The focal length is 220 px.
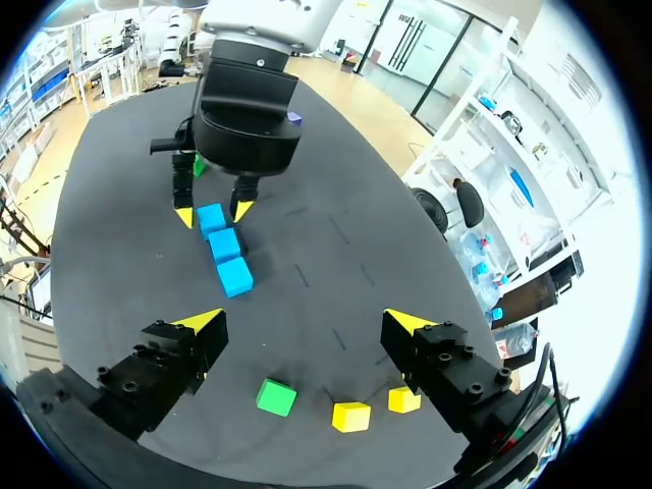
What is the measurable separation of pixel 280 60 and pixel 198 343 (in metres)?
0.183

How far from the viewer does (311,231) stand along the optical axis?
0.296 meters

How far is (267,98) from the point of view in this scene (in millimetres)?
129

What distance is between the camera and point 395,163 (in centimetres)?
183.6

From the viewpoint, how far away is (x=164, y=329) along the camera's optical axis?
6.3 cm

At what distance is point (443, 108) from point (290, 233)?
3319 millimetres

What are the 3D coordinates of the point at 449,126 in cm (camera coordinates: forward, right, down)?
(103.9, 88.0, -71.1)

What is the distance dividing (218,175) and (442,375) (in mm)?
340

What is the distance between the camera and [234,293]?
21.5 cm

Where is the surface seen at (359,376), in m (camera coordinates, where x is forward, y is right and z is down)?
(0.215, 0.056, 0.166)

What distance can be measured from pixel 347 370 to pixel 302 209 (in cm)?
22.5

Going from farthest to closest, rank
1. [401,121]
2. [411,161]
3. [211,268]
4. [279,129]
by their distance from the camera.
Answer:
[401,121], [411,161], [211,268], [279,129]

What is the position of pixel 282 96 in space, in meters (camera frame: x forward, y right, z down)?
(0.134, -0.022, -0.105)

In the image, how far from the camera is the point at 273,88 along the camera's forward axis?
0.126 m

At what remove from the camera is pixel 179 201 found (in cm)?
18.4

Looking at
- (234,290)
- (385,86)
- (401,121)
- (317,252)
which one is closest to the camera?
(234,290)

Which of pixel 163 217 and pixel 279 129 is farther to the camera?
pixel 163 217

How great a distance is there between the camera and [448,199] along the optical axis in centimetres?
126.6

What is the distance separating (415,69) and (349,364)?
12.239ft

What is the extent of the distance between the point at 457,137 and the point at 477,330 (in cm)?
126.3

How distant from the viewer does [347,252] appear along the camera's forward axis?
297 millimetres

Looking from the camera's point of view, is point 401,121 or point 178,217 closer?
point 178,217

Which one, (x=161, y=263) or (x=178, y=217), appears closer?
(x=161, y=263)
